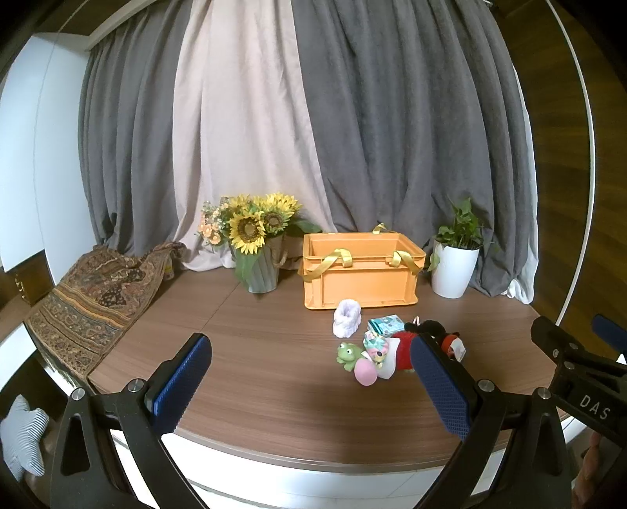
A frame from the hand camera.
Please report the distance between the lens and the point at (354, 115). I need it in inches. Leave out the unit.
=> 21.4
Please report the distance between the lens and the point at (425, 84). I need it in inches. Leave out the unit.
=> 17.8
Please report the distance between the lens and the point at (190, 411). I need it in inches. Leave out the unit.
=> 11.8
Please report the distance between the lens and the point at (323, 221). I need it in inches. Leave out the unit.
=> 28.6
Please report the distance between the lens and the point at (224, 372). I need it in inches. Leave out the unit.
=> 15.3
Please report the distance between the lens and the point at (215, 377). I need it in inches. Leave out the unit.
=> 14.7
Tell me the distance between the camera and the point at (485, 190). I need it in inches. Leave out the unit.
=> 20.5
